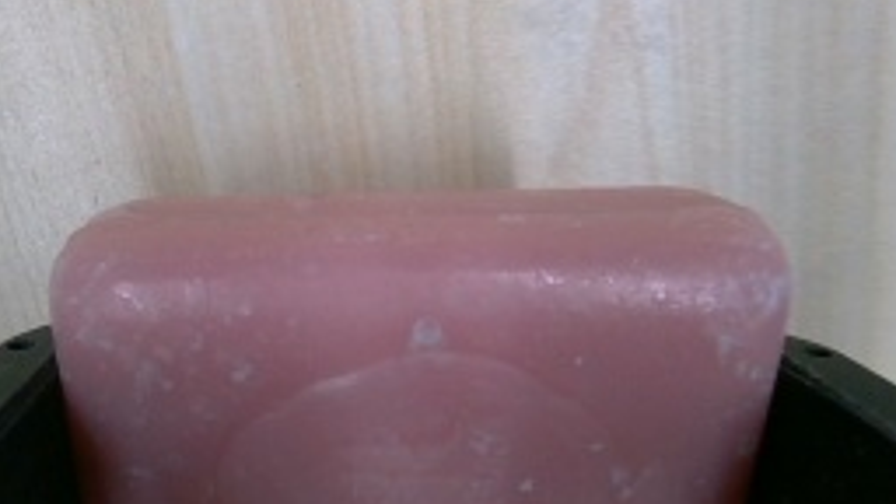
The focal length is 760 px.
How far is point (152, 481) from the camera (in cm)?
8.1
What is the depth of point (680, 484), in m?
0.081
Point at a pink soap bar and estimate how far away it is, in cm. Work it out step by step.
Pixel: (418, 393)
Edges: (74, 423), (763, 405)
Size in pixels = √((763 - 74)² + (423 - 405)²) = 689 px
Real size ≈ 7.2 cm
Depth = focal length · real size / size in pixels = 760 · 7.2 / 689 = 7.9 cm
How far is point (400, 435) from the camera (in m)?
0.078
